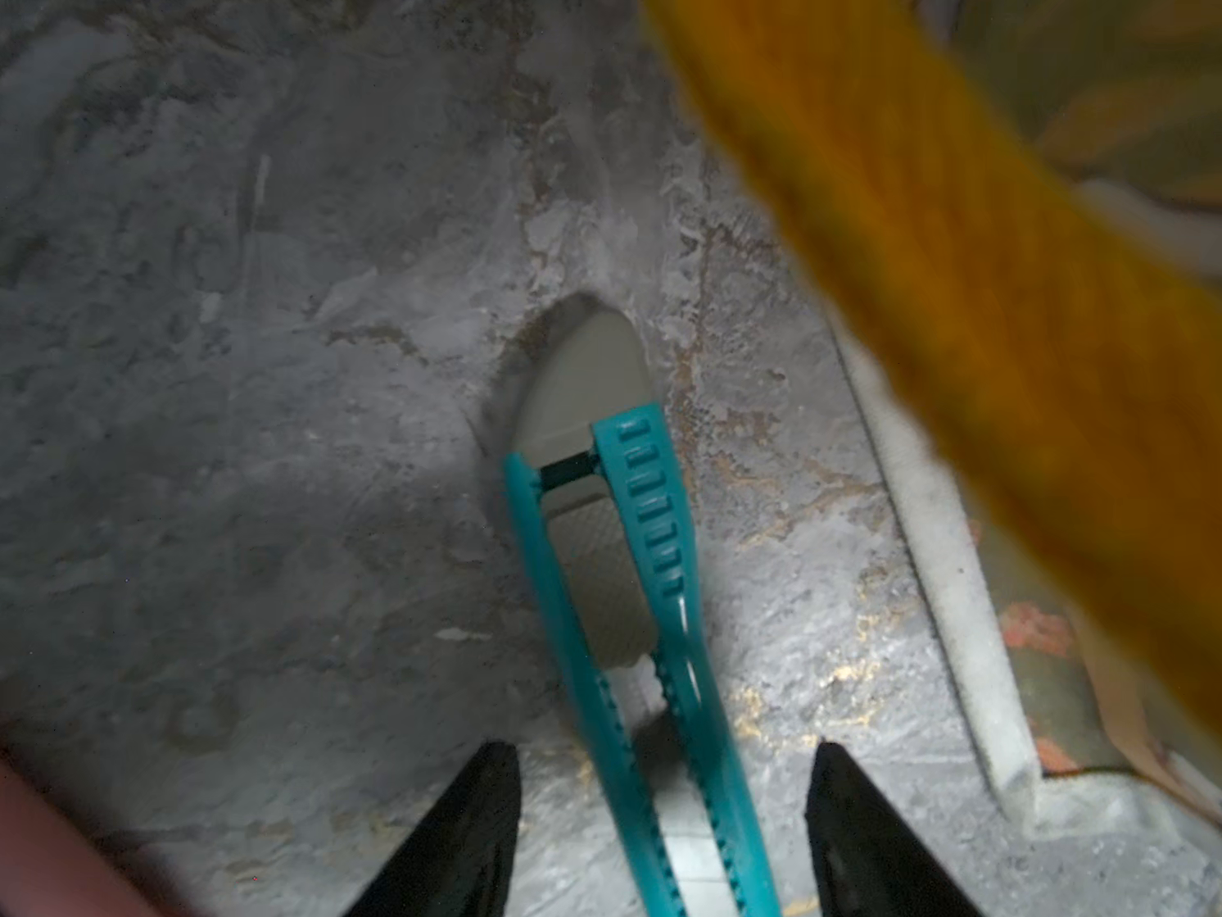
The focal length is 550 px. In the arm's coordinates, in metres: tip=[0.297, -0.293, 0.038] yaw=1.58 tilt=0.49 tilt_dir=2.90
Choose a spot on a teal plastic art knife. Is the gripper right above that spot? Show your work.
Teal plastic art knife: at (597, 500)
Where the gripper would land: (652, 718)
Error right in the image ~ -0.012 m
Error up in the image ~ 0.045 m
Image right, in the arm's axes = (cos(yaw), sin(yaw)) = (cos(1.58), sin(1.58)) = (-0.009, 1.000)
Image up, in the arm's axes = (-sin(yaw), cos(yaw)) = (-1.000, -0.009)
Move = error right * image right + error up * image up = -0.012 * (-0.009, 1.000) + 0.045 * (-1.000, -0.009) = (-0.045, -0.012) m
Goal = tip + move = (0.297, -0.293) + (-0.045, -0.012) = (0.252, -0.305) m
Length of the move = sqrt((-0.045)**2 + (-0.012)**2) = 0.047 m
Lined up (within 0.02 m)? 0.047 >= 0.02, so no
